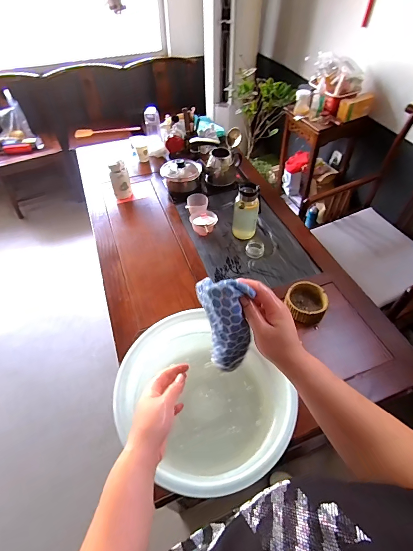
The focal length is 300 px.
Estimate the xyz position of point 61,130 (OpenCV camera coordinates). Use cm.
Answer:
(-101.7, -101.7, 213.9)

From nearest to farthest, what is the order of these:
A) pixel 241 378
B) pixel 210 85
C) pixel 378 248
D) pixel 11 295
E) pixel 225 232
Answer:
pixel 241 378, pixel 225 232, pixel 378 248, pixel 11 295, pixel 210 85

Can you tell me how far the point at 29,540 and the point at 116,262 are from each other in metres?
1.119

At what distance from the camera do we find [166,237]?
1.110 meters

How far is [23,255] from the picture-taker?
6.446ft

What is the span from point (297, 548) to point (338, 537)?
0.118 feet

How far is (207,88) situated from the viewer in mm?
2075

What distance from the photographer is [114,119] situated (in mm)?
2194

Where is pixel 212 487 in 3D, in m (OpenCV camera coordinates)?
(0.010, 0.373, 0.534)

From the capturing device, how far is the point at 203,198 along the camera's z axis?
3.837ft

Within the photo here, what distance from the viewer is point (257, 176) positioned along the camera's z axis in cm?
131.9

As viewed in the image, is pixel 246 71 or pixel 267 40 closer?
pixel 246 71

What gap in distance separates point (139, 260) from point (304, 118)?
3.773ft

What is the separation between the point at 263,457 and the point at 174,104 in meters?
2.342

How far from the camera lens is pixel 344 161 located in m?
1.762

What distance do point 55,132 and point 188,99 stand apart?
3.185 ft

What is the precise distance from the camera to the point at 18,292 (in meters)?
1.846

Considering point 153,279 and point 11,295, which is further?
point 11,295

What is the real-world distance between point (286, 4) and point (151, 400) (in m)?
2.316

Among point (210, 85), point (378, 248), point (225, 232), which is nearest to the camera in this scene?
point (225, 232)

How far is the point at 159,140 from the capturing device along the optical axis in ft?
4.783

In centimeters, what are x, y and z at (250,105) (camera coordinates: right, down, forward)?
(23.5, -90.2, 161.8)

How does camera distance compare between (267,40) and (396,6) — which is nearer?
(396,6)
